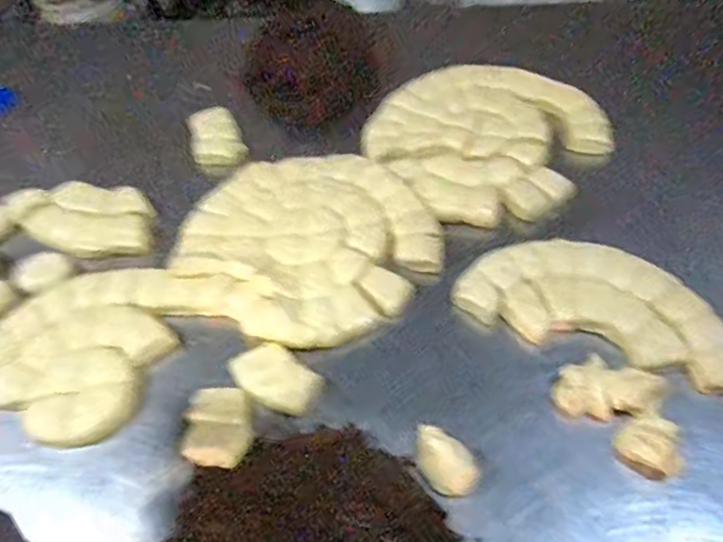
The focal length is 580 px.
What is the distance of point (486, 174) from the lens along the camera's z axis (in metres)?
0.831

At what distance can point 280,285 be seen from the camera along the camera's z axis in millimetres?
735

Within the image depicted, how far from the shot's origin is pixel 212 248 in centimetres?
78.2

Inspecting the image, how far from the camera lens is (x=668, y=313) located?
63.3cm

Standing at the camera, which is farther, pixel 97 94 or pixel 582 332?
pixel 97 94

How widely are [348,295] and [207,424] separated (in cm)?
22.1

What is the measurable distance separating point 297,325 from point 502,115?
0.476 m

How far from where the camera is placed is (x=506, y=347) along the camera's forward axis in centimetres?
67.4

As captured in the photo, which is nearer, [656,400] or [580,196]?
[656,400]

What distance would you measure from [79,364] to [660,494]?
641 millimetres

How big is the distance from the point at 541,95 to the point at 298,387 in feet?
1.976

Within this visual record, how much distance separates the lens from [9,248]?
82.3 centimetres

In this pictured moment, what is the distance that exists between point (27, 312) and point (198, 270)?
0.698ft

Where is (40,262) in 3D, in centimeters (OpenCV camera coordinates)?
(-43.2, -1.2, 80.6)

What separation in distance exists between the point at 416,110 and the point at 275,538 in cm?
67.2

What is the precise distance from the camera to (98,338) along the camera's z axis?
710mm

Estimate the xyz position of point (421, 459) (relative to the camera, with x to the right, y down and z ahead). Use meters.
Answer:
(0.061, 0.188, 0.576)

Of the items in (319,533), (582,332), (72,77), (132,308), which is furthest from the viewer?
(72,77)

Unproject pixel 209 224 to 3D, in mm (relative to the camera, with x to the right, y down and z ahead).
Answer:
(-209, -64, 814)

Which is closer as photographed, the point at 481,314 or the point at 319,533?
the point at 319,533

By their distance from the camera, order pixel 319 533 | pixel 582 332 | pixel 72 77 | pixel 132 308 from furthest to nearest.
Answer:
pixel 72 77
pixel 132 308
pixel 582 332
pixel 319 533

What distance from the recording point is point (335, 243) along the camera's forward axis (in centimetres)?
77.5

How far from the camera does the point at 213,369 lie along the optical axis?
2.318ft
